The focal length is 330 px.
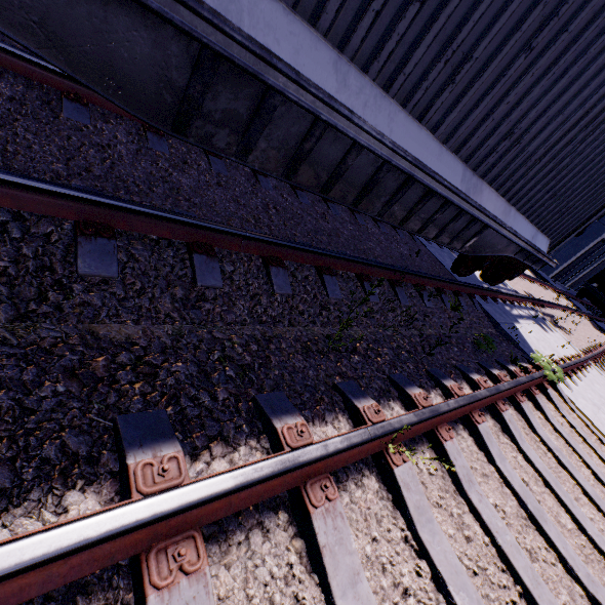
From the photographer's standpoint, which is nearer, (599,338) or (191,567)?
(191,567)

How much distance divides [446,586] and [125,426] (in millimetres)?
1967

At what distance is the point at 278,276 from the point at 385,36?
2039mm

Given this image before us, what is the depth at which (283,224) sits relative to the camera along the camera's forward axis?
416 cm

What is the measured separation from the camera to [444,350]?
4477 millimetres

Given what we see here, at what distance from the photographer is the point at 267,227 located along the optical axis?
3820 millimetres

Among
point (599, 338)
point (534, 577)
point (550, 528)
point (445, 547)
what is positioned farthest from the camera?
point (599, 338)

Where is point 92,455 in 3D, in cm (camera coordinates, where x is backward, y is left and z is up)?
(-141, 90, -65)

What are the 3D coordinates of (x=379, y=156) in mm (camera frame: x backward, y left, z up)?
(-2841, -674, 1277)

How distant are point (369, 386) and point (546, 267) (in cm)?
3084

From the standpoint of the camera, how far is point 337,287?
3.78 metres

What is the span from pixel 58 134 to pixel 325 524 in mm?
3568

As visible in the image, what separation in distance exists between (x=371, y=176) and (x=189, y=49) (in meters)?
1.90

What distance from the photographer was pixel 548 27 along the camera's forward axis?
2840 millimetres

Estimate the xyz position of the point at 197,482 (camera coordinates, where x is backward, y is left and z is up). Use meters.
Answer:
(-1.28, 0.41, -0.69)

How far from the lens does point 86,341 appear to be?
183 cm

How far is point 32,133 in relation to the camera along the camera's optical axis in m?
2.61

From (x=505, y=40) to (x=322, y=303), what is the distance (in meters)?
2.81

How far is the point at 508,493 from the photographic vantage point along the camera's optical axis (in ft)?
9.64

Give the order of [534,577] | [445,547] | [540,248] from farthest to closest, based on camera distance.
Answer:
[540,248], [534,577], [445,547]

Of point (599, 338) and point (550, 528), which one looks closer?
point (550, 528)

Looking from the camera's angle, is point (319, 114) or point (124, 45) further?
point (319, 114)

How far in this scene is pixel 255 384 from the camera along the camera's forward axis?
221cm
